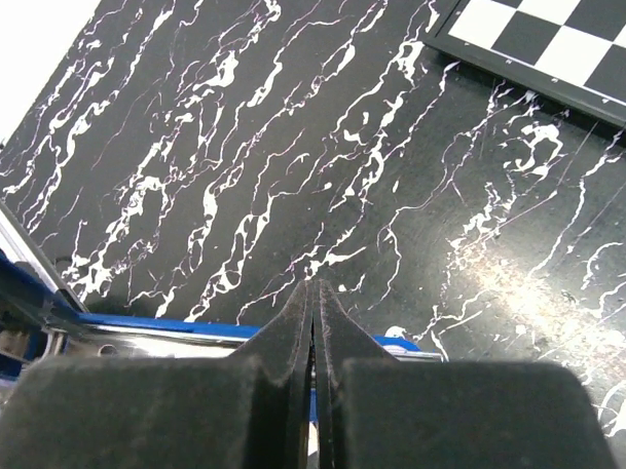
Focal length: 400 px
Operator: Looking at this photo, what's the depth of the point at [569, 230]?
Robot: About 28.3 cm
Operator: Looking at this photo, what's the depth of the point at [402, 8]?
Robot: About 35.9 cm
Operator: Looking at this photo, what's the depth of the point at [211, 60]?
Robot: About 42.9 cm
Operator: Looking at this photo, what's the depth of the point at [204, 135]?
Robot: About 41.5 cm
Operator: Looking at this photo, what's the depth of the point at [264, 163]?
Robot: About 38.3 cm
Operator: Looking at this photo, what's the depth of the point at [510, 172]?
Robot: About 30.4 cm
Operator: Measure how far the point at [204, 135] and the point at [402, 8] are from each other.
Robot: About 22.4 cm
